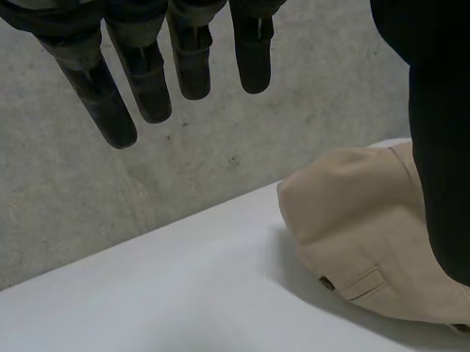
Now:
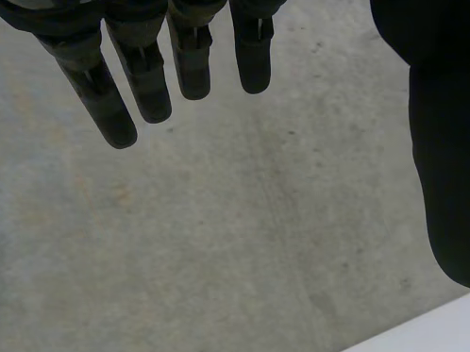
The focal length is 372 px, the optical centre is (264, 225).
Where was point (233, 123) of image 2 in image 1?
out of view
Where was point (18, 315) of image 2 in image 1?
out of view
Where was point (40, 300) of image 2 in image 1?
out of view
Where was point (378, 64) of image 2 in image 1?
out of view
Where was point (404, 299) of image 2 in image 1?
[231, 177]
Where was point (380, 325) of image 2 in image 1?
[206, 201]
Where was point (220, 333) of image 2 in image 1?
[17, 205]
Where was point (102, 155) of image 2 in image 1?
out of view
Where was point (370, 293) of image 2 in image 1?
[196, 169]
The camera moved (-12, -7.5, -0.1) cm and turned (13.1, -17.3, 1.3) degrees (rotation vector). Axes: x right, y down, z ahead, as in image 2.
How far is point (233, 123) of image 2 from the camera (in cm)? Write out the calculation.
Match in image 1: out of view, so can't triangulate
Depth: about 67.0 cm
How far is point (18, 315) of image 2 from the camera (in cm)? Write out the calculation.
Match in image 1: out of view, so can't triangulate
Depth: about 58.6 cm
